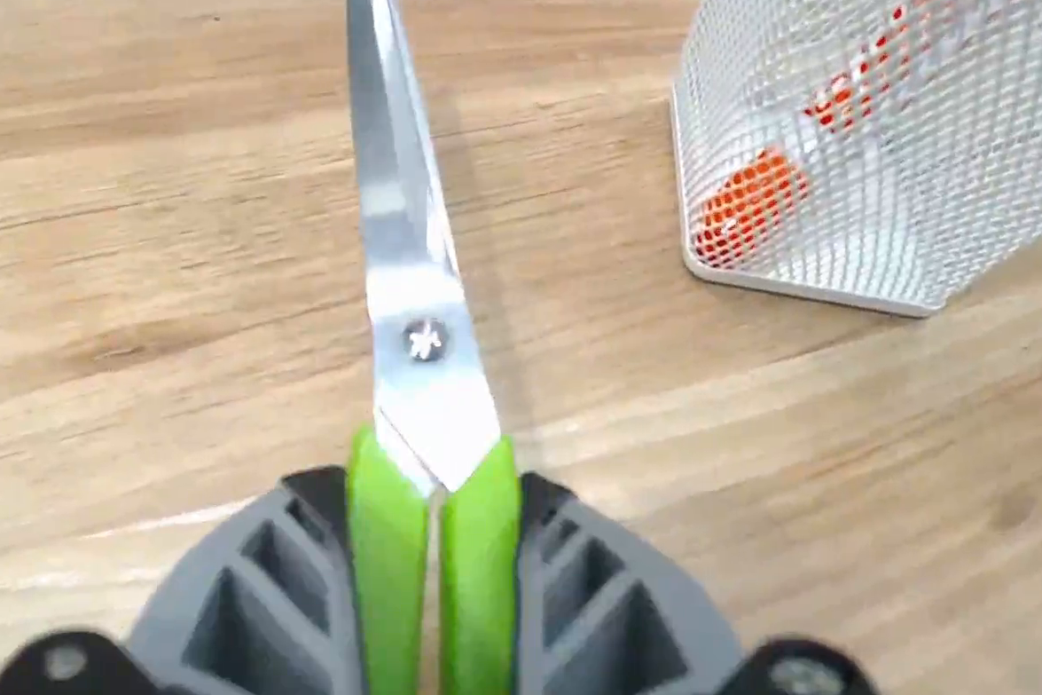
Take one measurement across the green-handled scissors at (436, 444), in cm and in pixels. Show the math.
Actual size ≈ 2.2 cm
Edge pixels: (353, 448), (507, 441)
Size in pixels = √((507 − 353)² + (448 − 441)²) = 154 px
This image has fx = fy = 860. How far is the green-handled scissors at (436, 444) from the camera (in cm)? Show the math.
Distance from the camera = focal length × actual size ÷ size in pixels = 860 × 2.2 ÷ 154 = 12.3 cm
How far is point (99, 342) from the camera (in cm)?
17.7
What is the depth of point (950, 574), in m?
0.17
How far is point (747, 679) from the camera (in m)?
0.07
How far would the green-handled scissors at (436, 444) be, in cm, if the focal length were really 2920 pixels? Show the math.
Distance from the camera = focal length × actual size ÷ size in pixels = 2920 × 2.2 ÷ 154 = 41.7 cm
